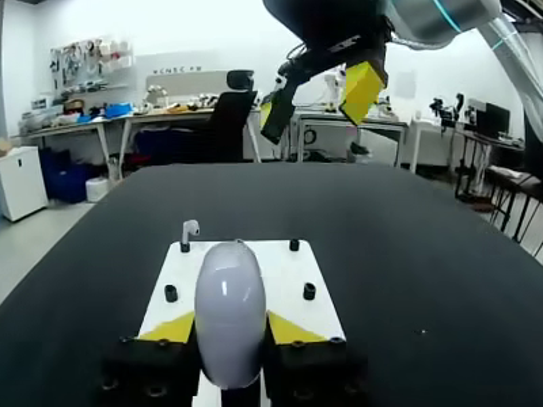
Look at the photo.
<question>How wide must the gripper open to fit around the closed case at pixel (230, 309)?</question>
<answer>22 mm</answer>
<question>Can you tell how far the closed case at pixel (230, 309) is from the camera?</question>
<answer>81 mm</answer>
